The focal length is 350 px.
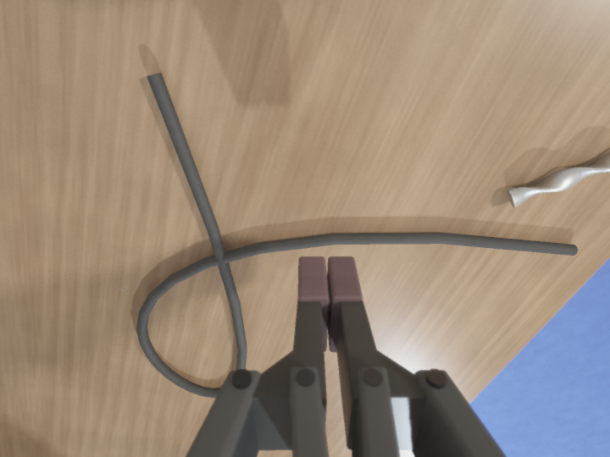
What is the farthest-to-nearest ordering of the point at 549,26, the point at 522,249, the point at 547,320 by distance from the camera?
the point at 547,320 → the point at 522,249 → the point at 549,26

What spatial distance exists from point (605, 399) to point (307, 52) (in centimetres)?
169.3

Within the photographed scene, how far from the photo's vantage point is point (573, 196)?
0.526 ft

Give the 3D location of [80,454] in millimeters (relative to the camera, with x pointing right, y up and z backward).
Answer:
(-171, -173, -265)

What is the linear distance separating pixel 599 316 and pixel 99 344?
1320 millimetres

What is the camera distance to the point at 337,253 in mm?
175

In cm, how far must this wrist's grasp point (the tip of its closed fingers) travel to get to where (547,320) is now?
15.0

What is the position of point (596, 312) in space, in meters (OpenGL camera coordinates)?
(0.868, -0.251, -1.035)

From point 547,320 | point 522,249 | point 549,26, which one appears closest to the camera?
point 549,26

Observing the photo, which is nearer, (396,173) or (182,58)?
(182,58)

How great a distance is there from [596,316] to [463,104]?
1.254 meters

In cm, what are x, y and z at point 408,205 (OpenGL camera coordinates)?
(4.8, 1.1, -16.2)

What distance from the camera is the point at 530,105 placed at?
14.0 cm

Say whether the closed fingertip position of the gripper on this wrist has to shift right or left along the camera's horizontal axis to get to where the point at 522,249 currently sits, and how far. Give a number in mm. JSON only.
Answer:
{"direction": "right", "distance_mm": 97}

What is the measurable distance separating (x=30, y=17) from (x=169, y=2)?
0.050 m

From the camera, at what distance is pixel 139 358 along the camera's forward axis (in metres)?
0.212

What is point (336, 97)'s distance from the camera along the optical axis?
0.138 meters

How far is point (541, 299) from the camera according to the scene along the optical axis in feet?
0.627

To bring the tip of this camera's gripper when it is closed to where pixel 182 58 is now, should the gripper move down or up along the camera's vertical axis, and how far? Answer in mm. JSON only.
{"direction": "up", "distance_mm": 85}

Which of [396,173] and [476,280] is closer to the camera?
[396,173]

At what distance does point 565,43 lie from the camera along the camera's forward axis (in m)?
0.129

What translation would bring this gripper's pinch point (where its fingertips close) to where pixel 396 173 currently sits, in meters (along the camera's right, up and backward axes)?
(0.033, 0.046, -0.020)

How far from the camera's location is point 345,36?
0.127m

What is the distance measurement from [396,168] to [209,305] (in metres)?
0.121

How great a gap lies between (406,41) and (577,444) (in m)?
1.890

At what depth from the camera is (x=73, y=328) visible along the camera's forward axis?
7.85 inches
